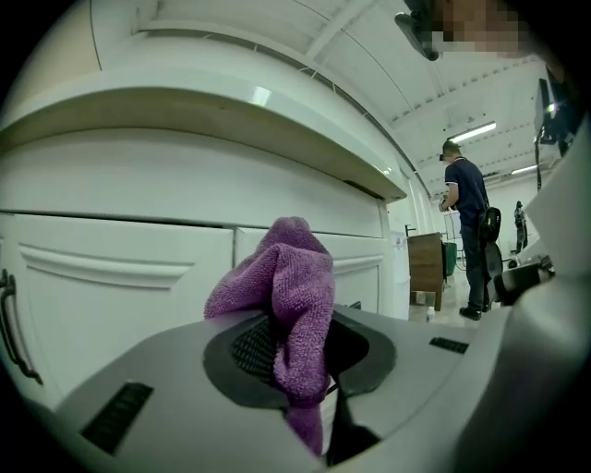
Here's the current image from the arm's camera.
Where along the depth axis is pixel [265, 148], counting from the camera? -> 0.143 meters
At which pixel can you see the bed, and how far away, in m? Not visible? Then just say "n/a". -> n/a
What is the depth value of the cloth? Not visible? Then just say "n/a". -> 0.068 meters
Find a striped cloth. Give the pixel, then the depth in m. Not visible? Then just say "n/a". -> n/a
